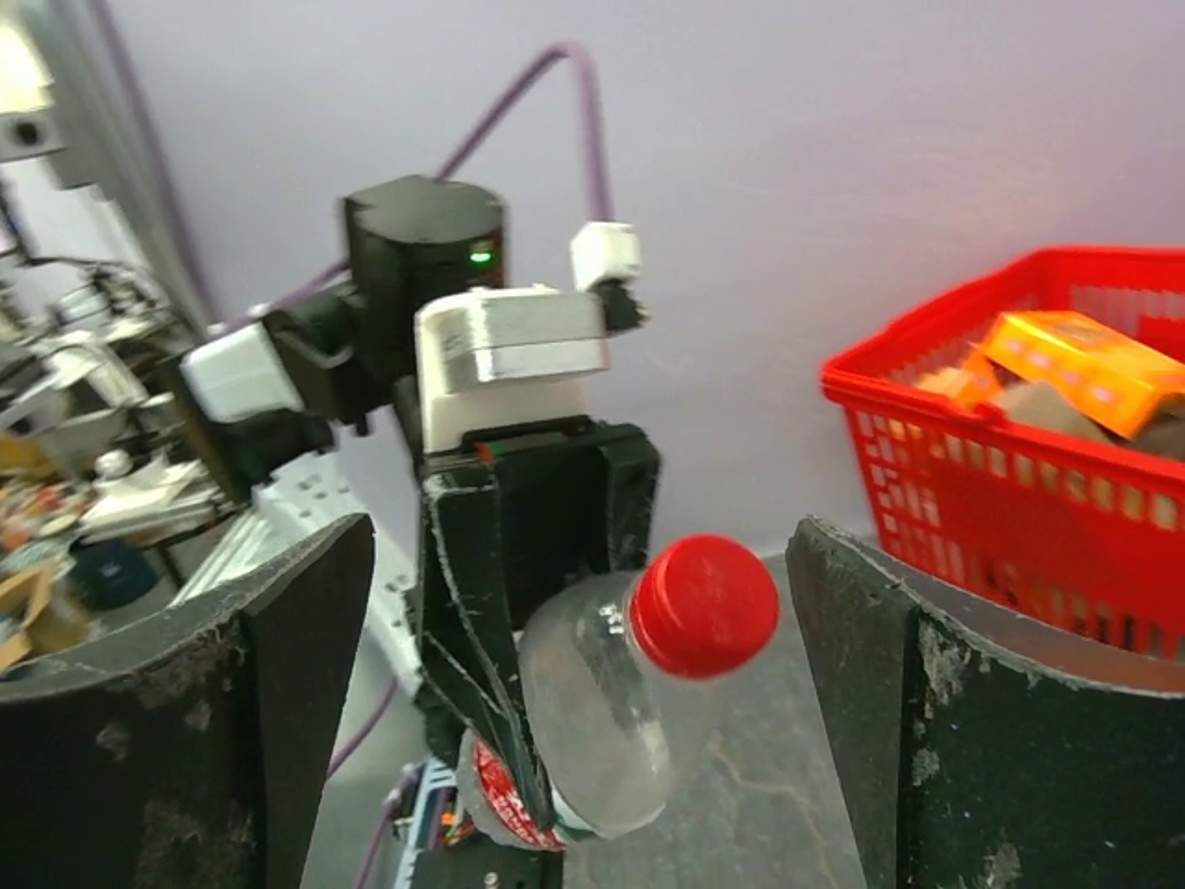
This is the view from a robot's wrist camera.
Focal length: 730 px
the red cap at (706, 601) grip opening	1.3 inches
farther of the red cap at (706, 601) and the red label at (500, 791)	the red label
the red basket at (1056, 526) depth value	18.1 inches
